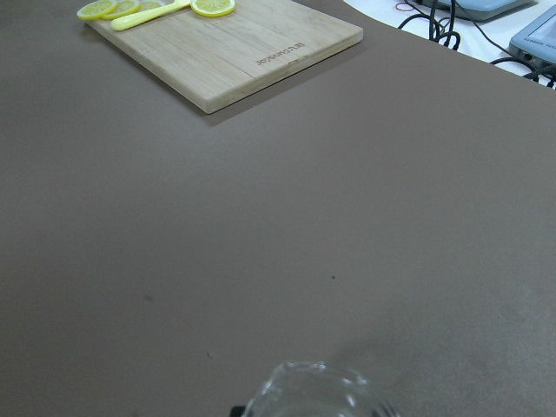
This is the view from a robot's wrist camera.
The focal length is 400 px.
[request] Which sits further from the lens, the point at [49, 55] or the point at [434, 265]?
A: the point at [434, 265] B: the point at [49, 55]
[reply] B: the point at [49, 55]
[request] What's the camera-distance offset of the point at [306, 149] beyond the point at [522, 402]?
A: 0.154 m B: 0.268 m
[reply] A: 0.154 m
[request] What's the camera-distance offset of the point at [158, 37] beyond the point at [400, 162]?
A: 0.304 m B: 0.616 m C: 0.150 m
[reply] C: 0.150 m
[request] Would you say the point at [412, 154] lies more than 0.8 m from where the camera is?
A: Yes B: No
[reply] B: No
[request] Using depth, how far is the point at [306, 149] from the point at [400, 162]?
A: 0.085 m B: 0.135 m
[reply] A: 0.085 m
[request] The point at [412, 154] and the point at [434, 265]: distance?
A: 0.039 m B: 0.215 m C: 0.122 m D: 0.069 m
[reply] C: 0.122 m
